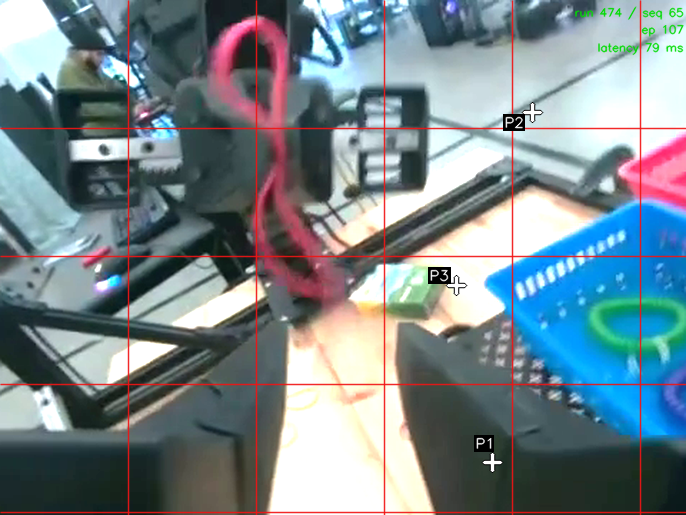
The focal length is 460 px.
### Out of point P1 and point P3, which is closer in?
point P1

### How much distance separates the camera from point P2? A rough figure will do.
3.0m

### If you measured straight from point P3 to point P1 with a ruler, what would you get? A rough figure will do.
0.5m

